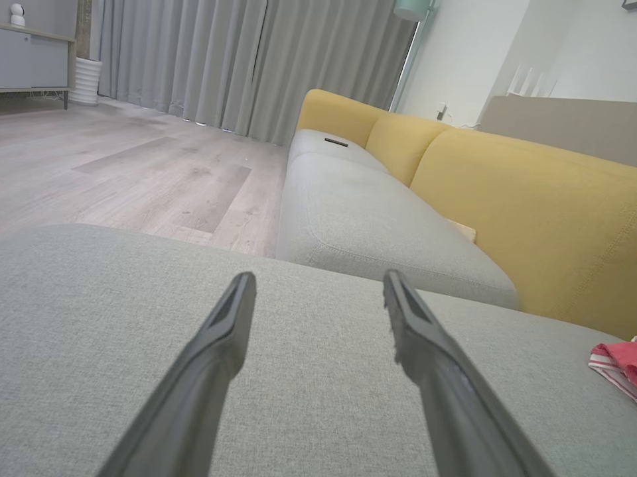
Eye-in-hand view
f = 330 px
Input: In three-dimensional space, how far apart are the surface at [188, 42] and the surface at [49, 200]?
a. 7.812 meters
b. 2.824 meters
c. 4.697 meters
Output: b. 2.824 meters
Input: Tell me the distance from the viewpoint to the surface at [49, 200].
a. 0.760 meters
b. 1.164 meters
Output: b. 1.164 meters
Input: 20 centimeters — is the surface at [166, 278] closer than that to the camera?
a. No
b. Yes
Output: a. No
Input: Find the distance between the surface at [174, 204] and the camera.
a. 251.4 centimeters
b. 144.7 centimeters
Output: b. 144.7 centimeters
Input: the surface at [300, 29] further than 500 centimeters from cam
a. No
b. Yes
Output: a. No
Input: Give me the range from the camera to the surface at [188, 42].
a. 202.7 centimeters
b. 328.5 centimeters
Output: b. 328.5 centimeters
